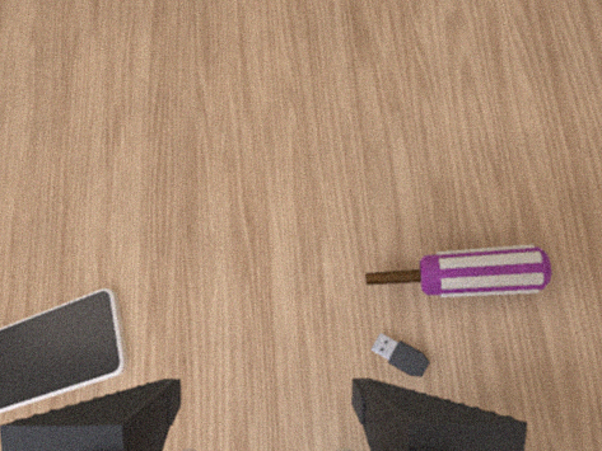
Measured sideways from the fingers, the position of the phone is 17 cm to the left.
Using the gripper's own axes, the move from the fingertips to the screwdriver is 11 cm to the right, 3 cm up and 7 cm forward.
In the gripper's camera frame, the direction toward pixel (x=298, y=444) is down.
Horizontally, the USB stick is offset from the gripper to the right.
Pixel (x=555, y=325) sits 18 cm from the gripper's fingertips.
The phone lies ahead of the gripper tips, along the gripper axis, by 17 cm.
